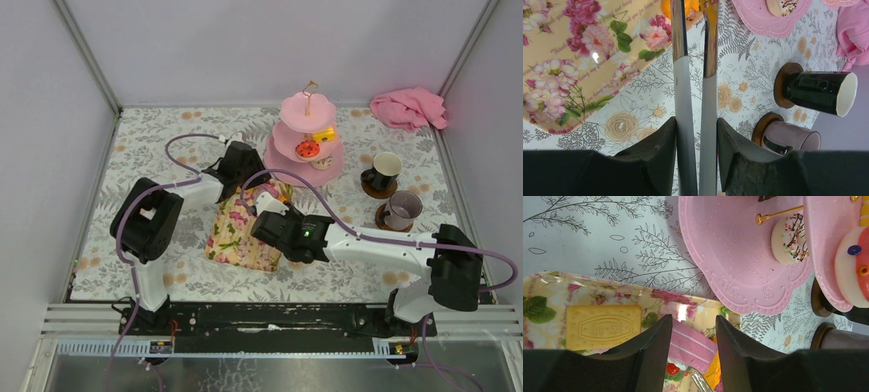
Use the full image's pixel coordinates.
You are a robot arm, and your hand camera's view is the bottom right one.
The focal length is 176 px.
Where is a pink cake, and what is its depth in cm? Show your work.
Location: (692, 345)
Opposite edges: (681, 362), (697, 331)
Span in pixels = √((697 - 681)² + (362 - 331)²) = 35 px
Actual span ≈ 3.6 cm
Distance from the camera = focal length × actual span / span in pixels = 176 × 3.6 / 35 = 18.1 cm
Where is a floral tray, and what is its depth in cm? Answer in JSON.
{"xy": [547, 286], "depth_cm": 12.6}
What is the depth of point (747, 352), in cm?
7.2
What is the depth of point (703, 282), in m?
0.205
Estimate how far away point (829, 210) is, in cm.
13.1
